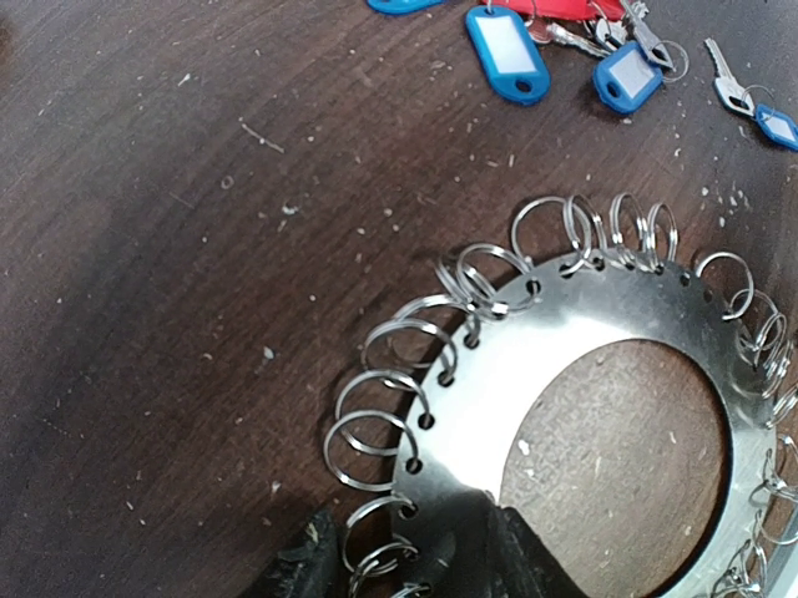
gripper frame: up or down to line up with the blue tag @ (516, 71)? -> up
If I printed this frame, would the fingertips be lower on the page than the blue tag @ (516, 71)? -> yes
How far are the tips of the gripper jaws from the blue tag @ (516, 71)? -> approximately 14.3 cm
